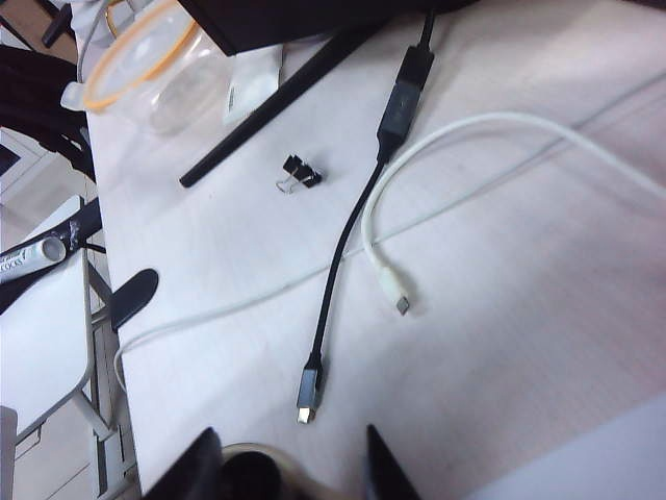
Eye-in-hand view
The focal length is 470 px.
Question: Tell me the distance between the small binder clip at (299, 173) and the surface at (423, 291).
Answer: ~13.5 centimetres

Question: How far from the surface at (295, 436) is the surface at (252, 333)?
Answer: ~7.7 centimetres

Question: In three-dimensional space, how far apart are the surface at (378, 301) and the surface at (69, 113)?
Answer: ~136.3 centimetres

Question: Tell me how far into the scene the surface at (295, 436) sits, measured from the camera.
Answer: ~25.4 centimetres

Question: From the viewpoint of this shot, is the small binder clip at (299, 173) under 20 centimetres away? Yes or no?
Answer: no

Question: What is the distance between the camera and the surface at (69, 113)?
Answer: ~131.9 centimetres

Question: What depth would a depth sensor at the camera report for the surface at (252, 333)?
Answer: ~30.8 centimetres

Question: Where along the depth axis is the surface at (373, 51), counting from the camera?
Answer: ~40.4 centimetres

